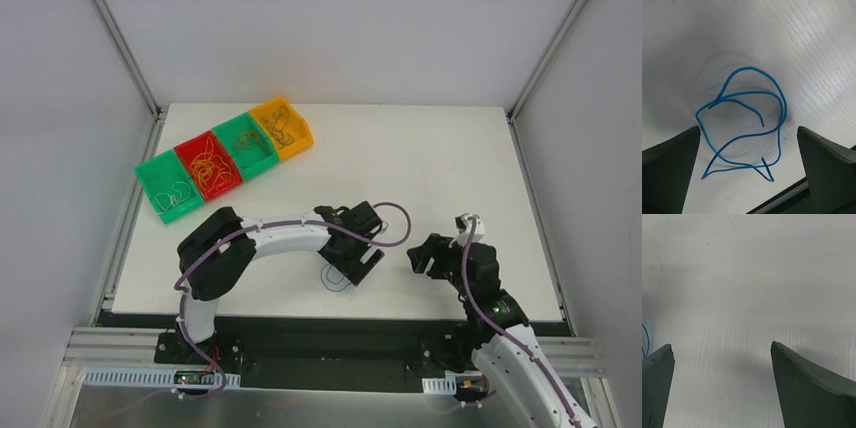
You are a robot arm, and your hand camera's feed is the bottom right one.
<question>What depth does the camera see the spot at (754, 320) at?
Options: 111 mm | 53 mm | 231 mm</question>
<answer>231 mm</answer>
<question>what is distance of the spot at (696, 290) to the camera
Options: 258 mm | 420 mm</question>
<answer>258 mm</answer>
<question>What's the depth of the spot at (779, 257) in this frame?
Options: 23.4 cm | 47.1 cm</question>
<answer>23.4 cm</answer>
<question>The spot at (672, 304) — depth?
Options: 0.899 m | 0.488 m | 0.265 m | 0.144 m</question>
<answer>0.265 m</answer>
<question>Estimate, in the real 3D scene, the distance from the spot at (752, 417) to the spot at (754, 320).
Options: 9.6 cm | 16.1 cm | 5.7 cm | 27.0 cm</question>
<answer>9.6 cm</answer>
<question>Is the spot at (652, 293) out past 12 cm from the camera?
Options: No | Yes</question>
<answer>Yes</answer>
